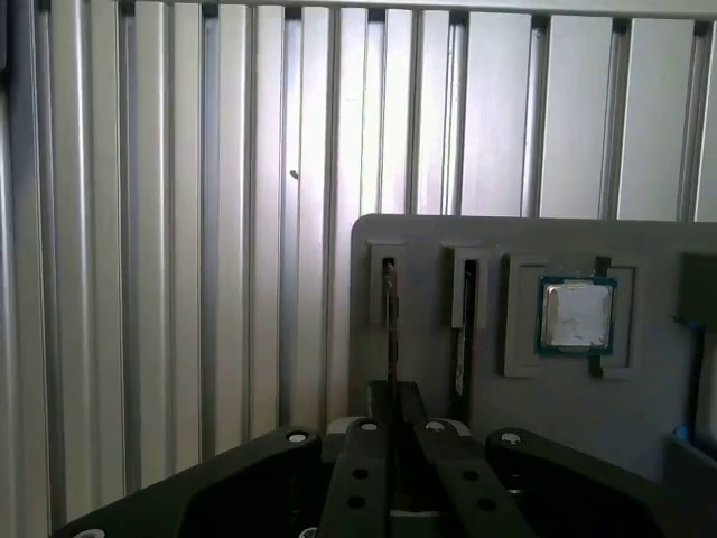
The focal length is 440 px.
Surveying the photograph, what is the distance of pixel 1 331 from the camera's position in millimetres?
222

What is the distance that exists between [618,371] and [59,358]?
0.906 ft

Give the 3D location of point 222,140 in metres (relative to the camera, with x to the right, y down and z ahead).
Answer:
(-0.067, -0.065, 0.214)

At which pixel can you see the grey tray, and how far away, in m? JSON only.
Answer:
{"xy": [629, 437], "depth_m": 0.220}

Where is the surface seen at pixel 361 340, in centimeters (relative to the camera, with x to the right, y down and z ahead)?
(0.1, 3.2, 21.6)

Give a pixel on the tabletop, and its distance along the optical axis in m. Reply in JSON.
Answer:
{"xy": [168, 225], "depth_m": 0.219}

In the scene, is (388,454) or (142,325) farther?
(142,325)

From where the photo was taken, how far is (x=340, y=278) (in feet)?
0.722

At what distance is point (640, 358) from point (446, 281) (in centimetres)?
10.4

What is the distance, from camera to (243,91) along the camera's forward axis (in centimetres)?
21.2

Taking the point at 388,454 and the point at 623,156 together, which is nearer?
the point at 388,454

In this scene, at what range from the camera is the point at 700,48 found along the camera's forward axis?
8.35 inches

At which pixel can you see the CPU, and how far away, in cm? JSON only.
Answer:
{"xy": [575, 314], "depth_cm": 20.3}

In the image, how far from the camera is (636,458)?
0.221 metres

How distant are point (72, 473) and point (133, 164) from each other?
0.536 ft

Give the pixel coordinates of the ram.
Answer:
[389,324]

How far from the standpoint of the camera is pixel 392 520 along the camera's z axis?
0.083m

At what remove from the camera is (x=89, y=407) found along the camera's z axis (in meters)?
0.226

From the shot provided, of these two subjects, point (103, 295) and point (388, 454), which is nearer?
point (388, 454)

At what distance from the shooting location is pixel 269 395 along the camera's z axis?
0.226m

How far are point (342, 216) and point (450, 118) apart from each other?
0.071 meters
